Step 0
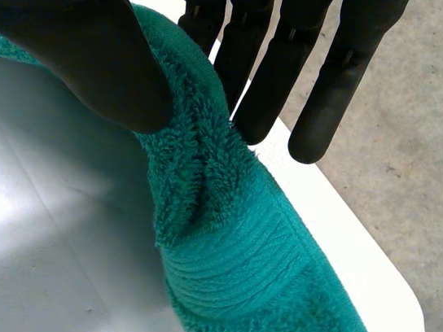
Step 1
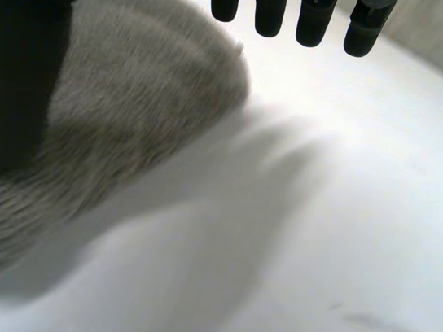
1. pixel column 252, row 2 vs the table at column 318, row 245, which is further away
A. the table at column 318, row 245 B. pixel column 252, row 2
B.
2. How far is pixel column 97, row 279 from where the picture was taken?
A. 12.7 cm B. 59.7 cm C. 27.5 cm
A.
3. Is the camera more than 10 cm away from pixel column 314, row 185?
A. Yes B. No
A.
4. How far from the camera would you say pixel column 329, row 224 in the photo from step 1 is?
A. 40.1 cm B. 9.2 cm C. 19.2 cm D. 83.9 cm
C.
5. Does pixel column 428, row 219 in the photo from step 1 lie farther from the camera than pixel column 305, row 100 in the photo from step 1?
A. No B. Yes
A.
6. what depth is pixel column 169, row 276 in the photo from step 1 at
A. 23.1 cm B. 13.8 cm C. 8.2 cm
B.
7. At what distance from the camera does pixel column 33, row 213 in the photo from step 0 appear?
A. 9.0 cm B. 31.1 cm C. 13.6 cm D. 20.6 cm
D.
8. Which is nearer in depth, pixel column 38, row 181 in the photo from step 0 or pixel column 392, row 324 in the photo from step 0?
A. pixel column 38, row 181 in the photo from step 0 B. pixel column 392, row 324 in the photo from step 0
A.
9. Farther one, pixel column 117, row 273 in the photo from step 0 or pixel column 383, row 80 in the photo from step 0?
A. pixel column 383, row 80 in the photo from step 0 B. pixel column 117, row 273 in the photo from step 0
A.
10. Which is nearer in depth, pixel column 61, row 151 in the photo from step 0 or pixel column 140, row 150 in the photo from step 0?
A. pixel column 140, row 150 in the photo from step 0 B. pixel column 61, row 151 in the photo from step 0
B.
